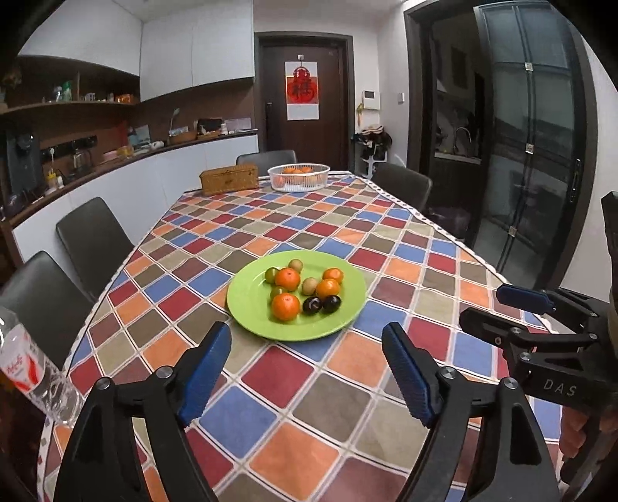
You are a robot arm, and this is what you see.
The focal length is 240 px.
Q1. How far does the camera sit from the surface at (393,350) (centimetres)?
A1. 10.6 cm.

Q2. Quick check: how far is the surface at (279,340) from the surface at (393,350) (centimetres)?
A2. 23.0 cm.

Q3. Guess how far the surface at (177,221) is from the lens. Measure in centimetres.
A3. 72.8 cm.

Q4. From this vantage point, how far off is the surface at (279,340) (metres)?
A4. 0.313 m.

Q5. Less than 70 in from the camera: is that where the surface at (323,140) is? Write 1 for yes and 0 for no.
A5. 0

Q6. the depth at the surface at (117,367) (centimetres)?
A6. 24.8 cm.

